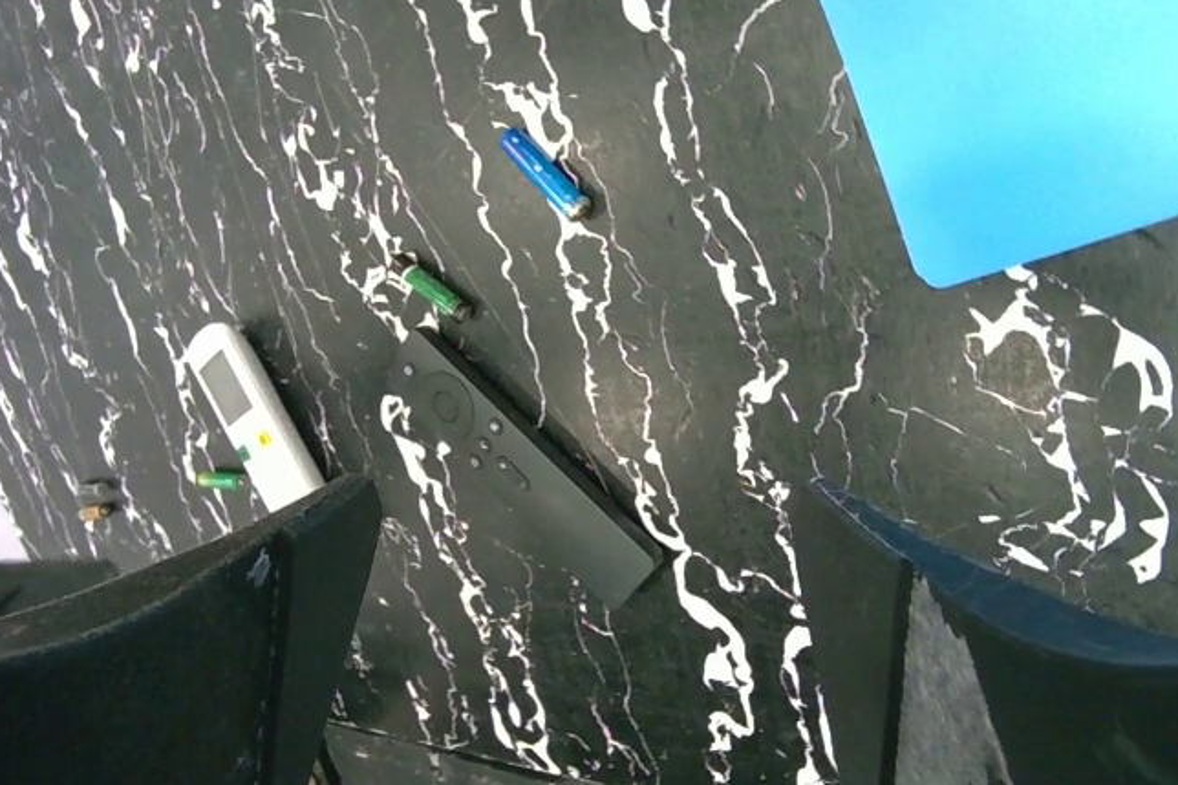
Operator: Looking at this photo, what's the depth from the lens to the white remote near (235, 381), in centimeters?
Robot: ~42.5 cm
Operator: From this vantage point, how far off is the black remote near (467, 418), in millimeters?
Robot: ~350 mm
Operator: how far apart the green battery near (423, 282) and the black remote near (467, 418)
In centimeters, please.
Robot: ~6.2 cm
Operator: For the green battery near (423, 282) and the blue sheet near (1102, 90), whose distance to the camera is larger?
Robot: the green battery
